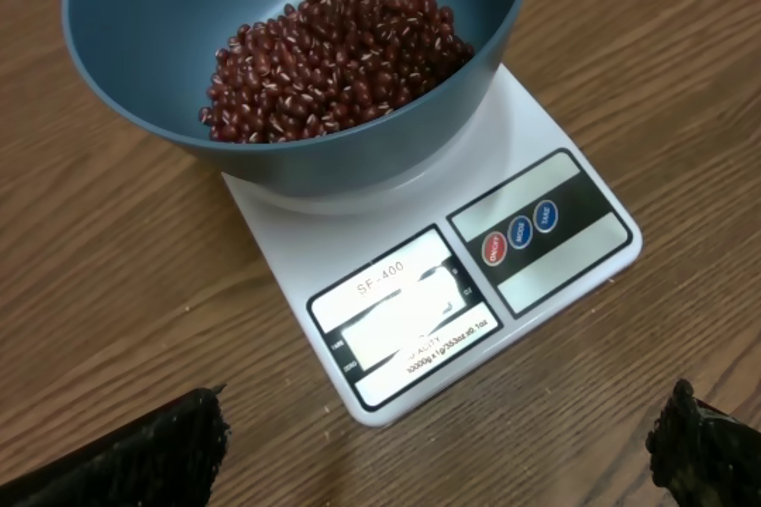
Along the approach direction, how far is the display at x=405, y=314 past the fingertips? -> It's 9.6 cm.
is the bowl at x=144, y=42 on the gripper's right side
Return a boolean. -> false
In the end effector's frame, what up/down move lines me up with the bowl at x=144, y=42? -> The up/down move of the end effector in its own frame that lines it up with the bowl at x=144, y=42 is 6.9 cm up.
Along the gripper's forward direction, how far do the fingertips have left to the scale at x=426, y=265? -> 11.1 cm from the fingertips.
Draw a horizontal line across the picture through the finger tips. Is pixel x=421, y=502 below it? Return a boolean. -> True.
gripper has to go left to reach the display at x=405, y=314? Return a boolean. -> true
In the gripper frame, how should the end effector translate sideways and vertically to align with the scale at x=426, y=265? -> To line the gripper up with the scale at x=426, y=265 in its own frame, it should move 0.9 cm left and 2.2 cm down.
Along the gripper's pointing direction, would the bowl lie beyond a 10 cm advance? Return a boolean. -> true
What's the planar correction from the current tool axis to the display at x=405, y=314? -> Move the gripper 1.8 cm left and 3.8 cm down.
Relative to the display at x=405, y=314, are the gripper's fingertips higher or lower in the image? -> The gripper's fingertips are lower in the image.
